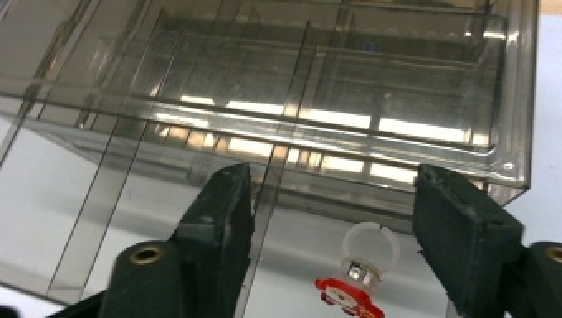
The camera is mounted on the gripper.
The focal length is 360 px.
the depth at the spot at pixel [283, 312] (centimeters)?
19.7

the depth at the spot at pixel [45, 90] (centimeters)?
15.6

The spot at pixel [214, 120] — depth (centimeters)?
12.9

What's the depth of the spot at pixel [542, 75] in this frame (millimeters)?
210

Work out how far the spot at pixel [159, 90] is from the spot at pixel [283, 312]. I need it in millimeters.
132

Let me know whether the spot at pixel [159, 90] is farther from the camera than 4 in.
yes

